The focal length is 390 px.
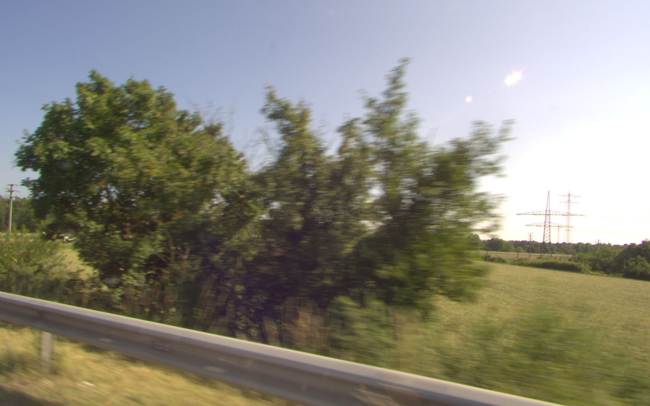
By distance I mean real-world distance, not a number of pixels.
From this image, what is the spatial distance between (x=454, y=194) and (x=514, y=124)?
1327mm

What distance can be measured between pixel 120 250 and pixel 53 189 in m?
2.37

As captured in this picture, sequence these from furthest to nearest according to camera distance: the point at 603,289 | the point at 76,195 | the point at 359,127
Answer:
the point at 603,289
the point at 76,195
the point at 359,127

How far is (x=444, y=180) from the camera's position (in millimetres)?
6100

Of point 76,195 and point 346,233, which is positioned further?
point 76,195

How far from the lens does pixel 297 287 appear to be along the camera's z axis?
26.5 ft

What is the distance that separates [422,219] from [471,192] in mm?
839

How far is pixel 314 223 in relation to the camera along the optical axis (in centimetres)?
803

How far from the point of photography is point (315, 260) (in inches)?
291

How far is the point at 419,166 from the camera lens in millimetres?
6744

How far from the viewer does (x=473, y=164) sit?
638 cm

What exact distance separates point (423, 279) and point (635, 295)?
50.0 m

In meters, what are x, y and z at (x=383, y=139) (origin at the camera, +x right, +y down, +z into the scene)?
(1.04, -1.08, 7.04)

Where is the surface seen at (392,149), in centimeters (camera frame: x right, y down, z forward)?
(108, -83, 637)

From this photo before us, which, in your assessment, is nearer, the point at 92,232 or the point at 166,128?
the point at 92,232

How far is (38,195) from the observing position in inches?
410

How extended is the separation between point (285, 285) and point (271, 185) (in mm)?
2181

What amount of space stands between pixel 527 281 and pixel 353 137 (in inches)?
2258

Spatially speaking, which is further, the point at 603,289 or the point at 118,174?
the point at 603,289

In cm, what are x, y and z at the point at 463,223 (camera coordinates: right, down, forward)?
(271, 39, 776)

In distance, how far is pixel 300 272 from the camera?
7718 millimetres

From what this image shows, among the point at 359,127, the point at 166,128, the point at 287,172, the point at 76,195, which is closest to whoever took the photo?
the point at 359,127

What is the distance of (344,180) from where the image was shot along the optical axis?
8.00m
